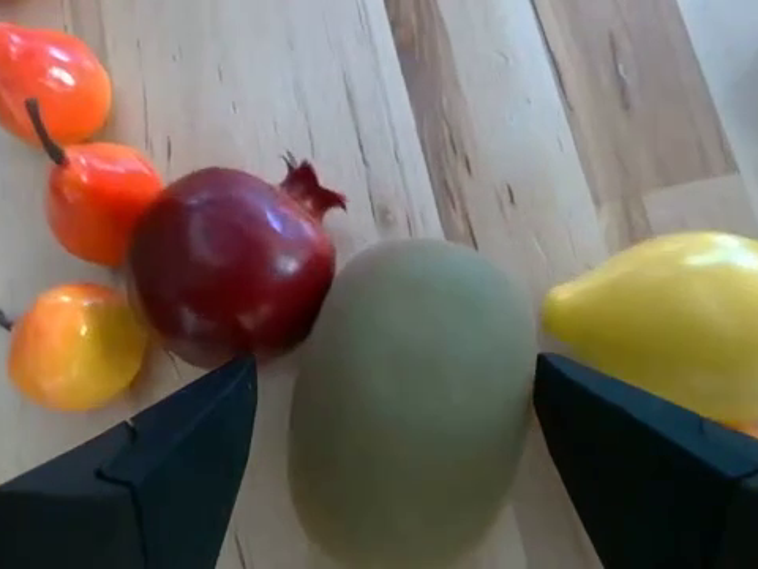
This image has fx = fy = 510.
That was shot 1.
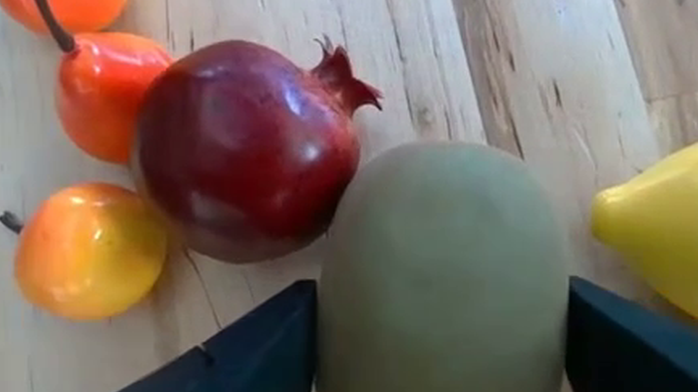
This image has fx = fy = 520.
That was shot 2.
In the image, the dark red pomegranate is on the left.
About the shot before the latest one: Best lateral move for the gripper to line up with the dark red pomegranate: left.
